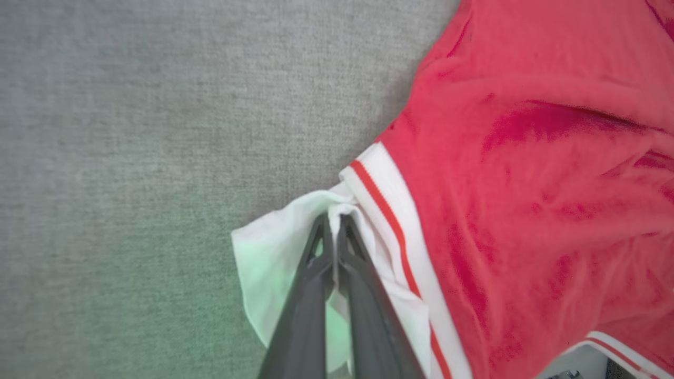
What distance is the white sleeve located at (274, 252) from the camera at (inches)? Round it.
4 in
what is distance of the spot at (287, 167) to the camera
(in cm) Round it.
10 cm
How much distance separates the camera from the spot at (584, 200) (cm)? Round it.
14 cm
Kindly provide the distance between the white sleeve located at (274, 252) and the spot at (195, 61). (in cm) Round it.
8 cm
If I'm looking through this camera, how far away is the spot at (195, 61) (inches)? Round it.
4 in
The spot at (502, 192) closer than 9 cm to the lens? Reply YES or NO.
NO
